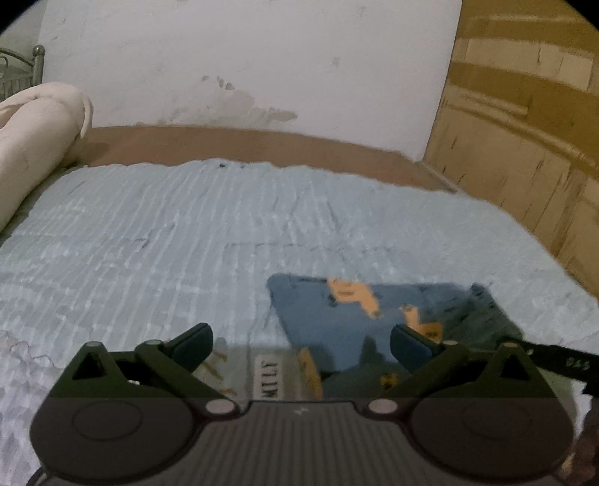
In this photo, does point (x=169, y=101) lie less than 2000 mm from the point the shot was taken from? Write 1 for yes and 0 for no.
1

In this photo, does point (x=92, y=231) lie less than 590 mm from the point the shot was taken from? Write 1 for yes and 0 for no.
1

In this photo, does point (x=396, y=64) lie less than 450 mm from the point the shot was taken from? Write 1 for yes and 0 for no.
0

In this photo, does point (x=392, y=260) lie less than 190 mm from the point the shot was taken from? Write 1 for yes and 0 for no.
0

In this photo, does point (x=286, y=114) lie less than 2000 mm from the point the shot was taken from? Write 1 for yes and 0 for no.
1

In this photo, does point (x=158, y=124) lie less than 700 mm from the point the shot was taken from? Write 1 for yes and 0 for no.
0

